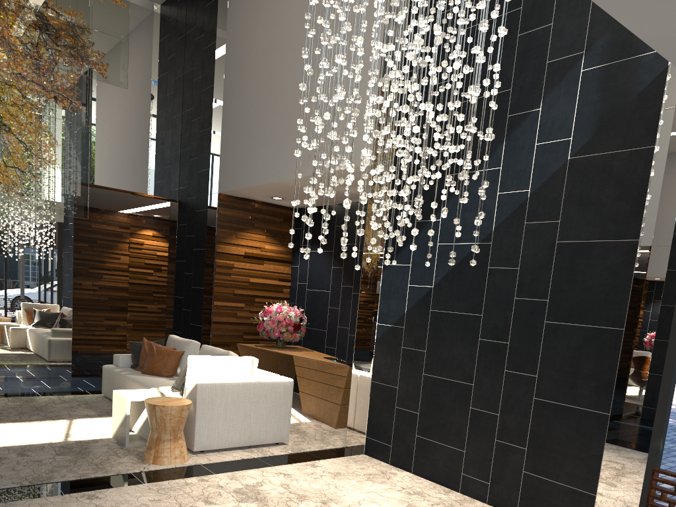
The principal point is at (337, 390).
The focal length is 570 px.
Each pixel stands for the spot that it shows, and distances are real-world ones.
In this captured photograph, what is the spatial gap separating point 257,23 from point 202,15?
5.56 ft

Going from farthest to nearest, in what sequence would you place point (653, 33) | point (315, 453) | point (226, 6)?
point (226, 6) → point (315, 453) → point (653, 33)

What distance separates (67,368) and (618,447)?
7.48 meters

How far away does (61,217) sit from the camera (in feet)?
26.2

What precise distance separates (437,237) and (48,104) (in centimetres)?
522

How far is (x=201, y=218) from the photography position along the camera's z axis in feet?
27.4

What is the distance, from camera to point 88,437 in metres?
5.38

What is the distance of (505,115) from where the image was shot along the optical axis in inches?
169

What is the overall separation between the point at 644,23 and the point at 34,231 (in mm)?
7673

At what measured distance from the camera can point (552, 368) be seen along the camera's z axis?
4039mm

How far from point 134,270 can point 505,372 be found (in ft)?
30.6

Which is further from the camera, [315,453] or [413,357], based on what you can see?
[315,453]

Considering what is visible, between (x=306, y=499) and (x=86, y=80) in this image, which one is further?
(x=86, y=80)

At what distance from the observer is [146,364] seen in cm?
672

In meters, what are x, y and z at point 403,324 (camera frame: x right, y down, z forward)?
(0.60, -0.60, 5.18)

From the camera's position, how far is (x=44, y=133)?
687 centimetres

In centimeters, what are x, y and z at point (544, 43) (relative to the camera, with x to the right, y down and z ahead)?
(146, -245, 401)

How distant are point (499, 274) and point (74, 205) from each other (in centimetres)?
558

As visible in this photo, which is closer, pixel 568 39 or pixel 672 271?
pixel 672 271

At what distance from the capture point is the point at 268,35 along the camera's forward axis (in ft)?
22.3

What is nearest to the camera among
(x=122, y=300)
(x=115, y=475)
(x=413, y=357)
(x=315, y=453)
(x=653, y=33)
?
(x=653, y=33)

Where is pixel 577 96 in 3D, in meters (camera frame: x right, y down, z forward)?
(1.62, -1.98, 3.84)

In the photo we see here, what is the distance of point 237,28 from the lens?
735 cm
